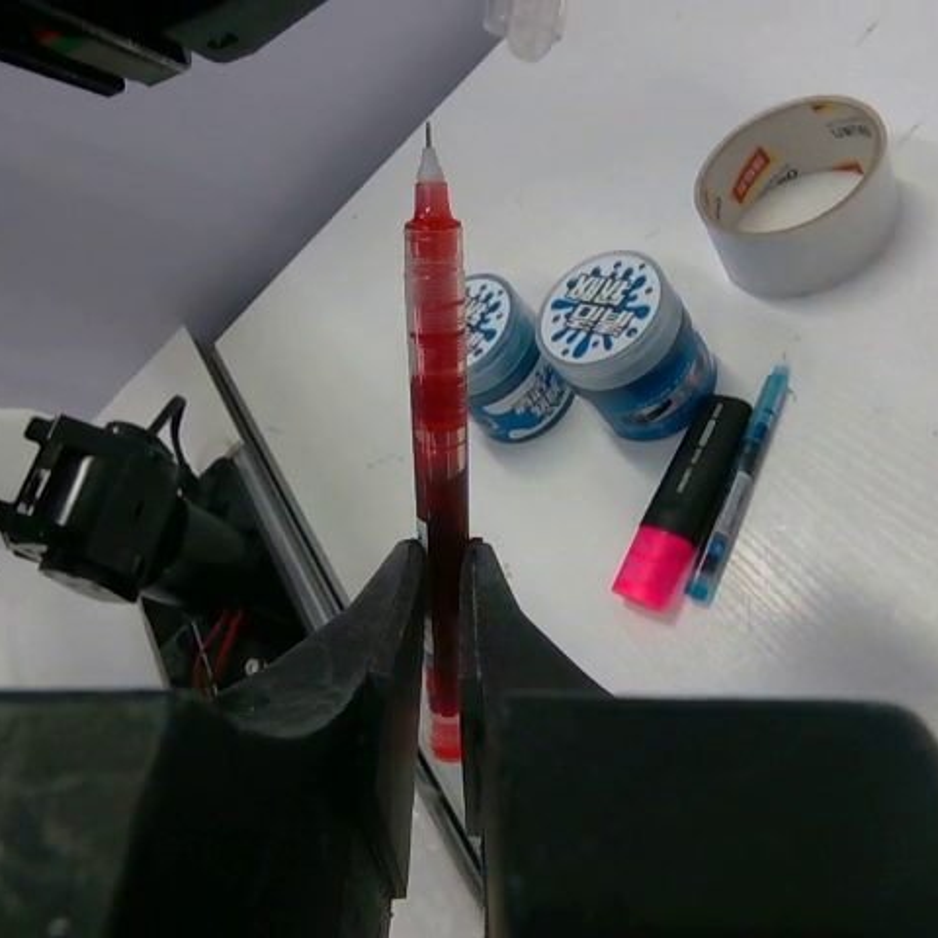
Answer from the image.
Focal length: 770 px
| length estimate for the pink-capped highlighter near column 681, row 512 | 10.4 centimetres. |
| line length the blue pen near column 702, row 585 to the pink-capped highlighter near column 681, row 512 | 3.2 centimetres. |
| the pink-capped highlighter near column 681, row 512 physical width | 2.6 centimetres. |
